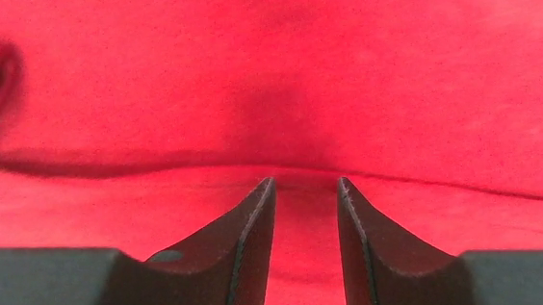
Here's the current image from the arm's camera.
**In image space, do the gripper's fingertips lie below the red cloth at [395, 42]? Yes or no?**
Yes.

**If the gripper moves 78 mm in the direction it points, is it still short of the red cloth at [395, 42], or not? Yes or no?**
No.

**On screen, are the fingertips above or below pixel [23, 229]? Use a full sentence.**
In the picture, the fingertips are above pixel [23, 229].

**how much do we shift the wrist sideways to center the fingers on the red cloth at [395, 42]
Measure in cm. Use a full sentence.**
The lateral shift required before the jaws line up with the red cloth at [395, 42] is 3.4 cm to the right.

